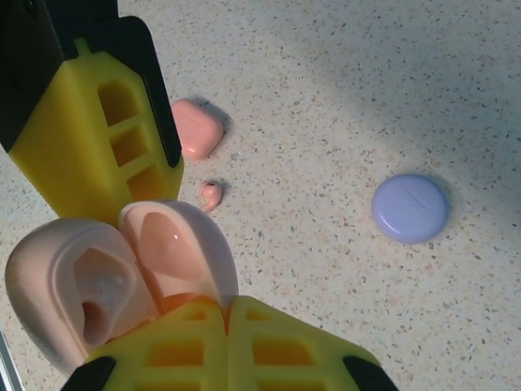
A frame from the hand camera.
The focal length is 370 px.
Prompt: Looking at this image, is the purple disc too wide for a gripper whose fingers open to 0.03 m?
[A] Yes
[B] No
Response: A

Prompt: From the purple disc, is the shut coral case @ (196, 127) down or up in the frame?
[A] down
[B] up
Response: B

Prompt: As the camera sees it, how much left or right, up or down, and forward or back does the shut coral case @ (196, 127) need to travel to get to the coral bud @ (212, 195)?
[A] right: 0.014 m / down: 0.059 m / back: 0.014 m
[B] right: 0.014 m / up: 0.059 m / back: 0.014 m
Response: A

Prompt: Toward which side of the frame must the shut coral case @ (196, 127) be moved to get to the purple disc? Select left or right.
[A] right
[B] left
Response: A

